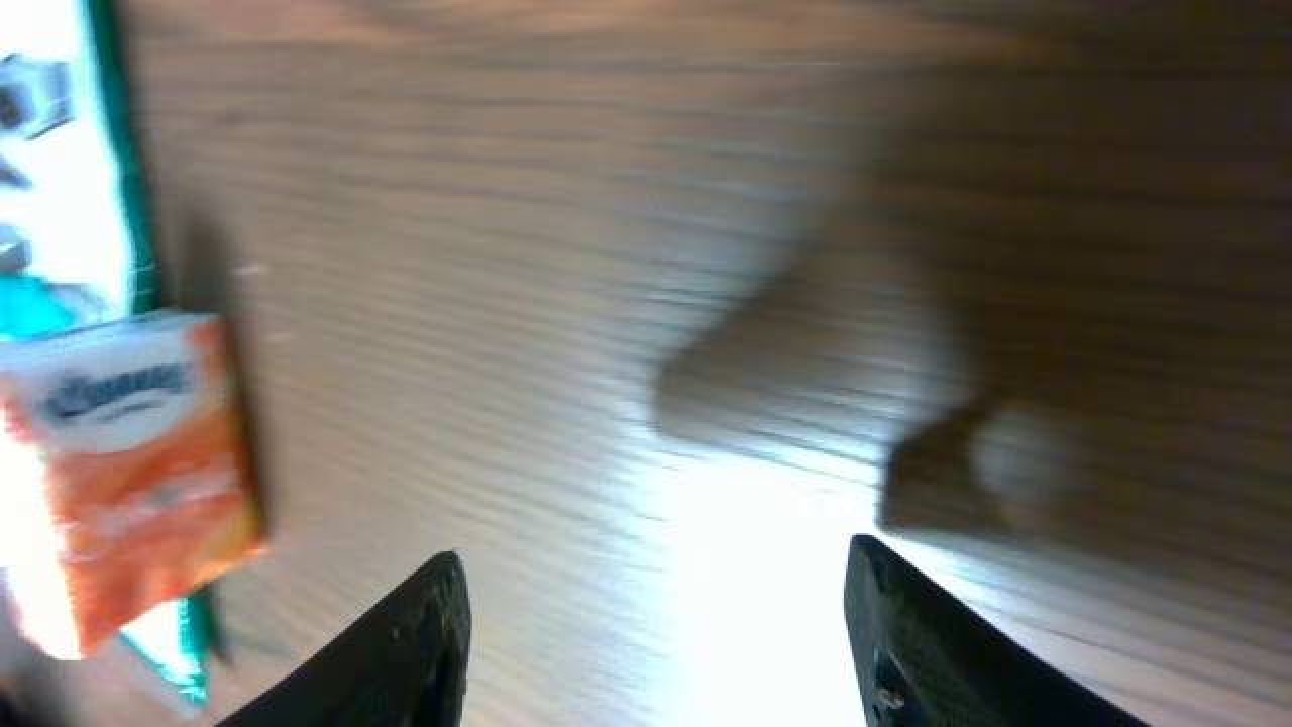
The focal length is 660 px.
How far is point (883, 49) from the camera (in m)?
0.086
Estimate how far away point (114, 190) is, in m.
0.170
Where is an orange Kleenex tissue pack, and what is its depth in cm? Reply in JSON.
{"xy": [128, 487], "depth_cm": 15.7}
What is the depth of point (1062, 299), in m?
0.084
